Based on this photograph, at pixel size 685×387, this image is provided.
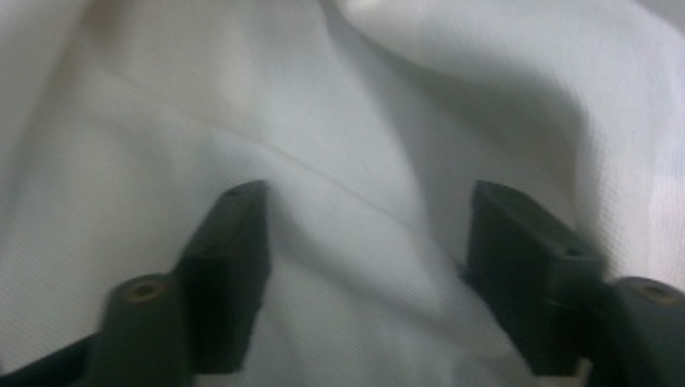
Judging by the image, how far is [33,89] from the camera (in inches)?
3.75

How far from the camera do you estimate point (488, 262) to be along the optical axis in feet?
0.289

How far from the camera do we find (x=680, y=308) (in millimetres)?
63

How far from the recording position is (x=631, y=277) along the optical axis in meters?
0.070

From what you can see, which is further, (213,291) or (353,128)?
(353,128)

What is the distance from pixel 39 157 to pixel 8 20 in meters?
0.031

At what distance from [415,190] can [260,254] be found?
4.0cm

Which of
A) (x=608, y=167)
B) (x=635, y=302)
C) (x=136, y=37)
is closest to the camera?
(x=635, y=302)

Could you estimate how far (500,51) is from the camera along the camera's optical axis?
92 millimetres

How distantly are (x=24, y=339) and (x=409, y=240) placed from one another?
8.7 cm

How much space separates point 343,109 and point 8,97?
77mm

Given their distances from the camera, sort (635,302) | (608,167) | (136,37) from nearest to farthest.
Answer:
(635,302) → (608,167) → (136,37)

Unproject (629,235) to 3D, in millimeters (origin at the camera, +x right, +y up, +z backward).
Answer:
(56, -8, -83)

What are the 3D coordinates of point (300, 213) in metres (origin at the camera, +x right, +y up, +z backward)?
(-0.009, -0.005, -0.095)

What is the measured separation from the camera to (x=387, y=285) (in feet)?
0.308

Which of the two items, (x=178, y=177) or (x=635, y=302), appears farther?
(x=178, y=177)

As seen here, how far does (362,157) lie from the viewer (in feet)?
0.334

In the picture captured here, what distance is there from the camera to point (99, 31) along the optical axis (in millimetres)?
104

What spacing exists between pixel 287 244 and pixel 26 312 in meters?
0.058

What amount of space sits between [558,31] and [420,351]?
0.077m

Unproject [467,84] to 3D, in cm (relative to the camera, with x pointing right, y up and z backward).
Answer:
(2.9, 2.5, -9.8)

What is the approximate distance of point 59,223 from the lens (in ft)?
0.307

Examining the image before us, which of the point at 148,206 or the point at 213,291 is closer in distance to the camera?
the point at 213,291
